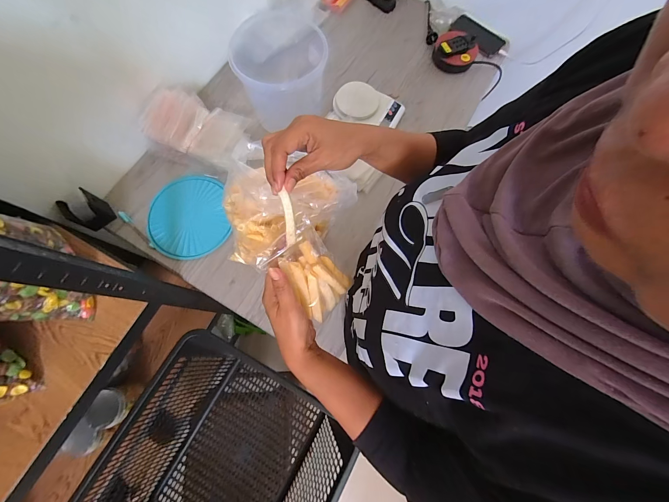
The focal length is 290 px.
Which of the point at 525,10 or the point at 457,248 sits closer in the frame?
the point at 457,248

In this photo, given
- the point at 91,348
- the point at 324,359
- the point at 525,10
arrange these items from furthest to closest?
1. the point at 525,10
2. the point at 91,348
3. the point at 324,359

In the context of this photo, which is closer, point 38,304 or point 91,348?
point 38,304

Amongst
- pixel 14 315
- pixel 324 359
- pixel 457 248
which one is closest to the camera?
pixel 457 248

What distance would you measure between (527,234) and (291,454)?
89.6 cm

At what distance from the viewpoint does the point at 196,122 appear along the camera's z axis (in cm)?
70.2

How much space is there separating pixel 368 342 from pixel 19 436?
25.68 inches

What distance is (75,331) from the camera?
535mm

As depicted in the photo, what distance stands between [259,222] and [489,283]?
0.391 m

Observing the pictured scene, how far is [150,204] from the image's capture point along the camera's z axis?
697 millimetres

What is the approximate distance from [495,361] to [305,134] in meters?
0.268

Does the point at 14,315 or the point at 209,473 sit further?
the point at 209,473

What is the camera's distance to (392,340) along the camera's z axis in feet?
0.832

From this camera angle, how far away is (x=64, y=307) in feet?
1.655

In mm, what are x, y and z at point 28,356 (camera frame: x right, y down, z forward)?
(-562, 194, 524)

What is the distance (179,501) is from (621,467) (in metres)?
1.031

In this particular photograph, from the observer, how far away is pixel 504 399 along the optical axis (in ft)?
0.572

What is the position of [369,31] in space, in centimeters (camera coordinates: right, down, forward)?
(11.0, -69.2, 90.0)

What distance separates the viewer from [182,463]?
0.800 meters

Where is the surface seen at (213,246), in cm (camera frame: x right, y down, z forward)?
(-28.6, -1.0, 67.6)

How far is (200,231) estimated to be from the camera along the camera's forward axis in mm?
686

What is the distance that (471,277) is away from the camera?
0.689ft
